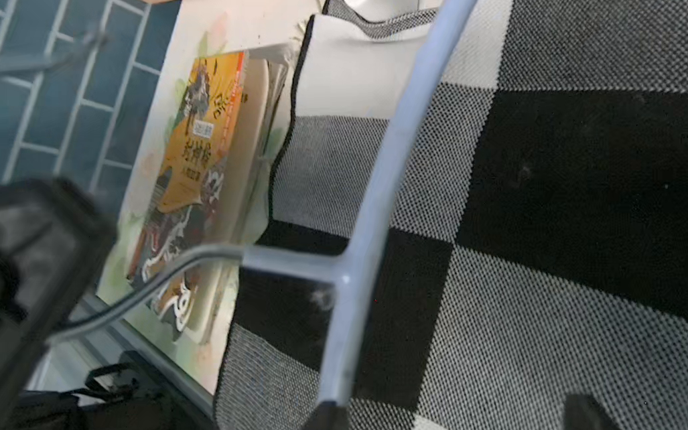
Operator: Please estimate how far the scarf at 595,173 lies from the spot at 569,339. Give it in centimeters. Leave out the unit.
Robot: 6.7
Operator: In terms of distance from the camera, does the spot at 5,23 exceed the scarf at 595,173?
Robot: yes
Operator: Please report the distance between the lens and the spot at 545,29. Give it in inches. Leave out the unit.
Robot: 8.0
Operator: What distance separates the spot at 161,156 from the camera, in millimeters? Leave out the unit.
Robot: 555
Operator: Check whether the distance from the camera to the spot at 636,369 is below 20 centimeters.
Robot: yes
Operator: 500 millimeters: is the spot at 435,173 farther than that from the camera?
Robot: no
